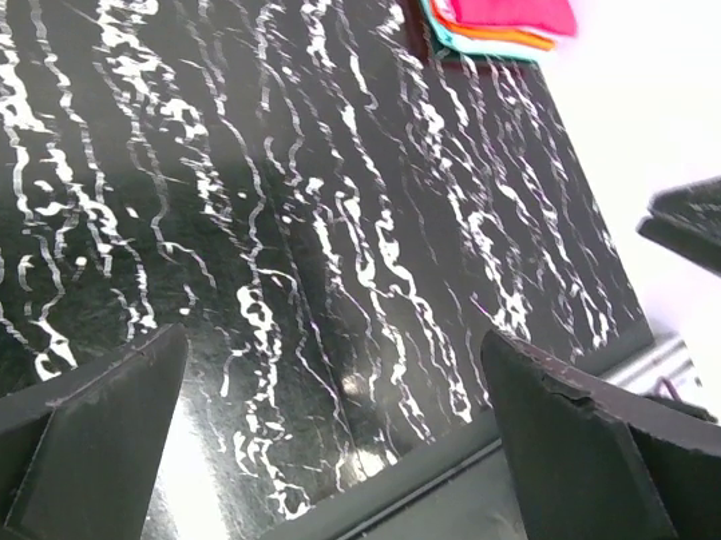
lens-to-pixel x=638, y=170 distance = 80 cm.
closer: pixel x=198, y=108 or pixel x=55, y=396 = Pixel x=55, y=396.
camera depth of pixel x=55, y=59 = 44 cm.
